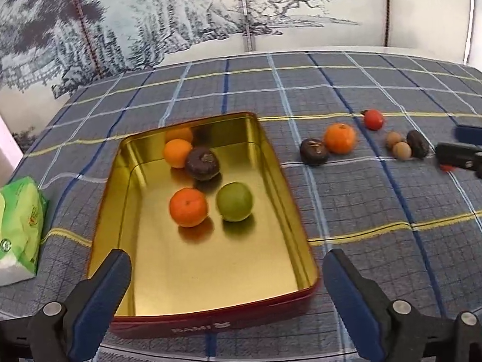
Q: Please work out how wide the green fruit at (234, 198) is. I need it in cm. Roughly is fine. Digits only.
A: 4
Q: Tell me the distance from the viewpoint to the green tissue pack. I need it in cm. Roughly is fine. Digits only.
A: 22
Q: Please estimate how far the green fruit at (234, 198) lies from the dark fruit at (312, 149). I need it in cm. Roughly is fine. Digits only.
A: 12
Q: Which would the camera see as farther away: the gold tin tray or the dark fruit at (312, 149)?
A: dark fruit
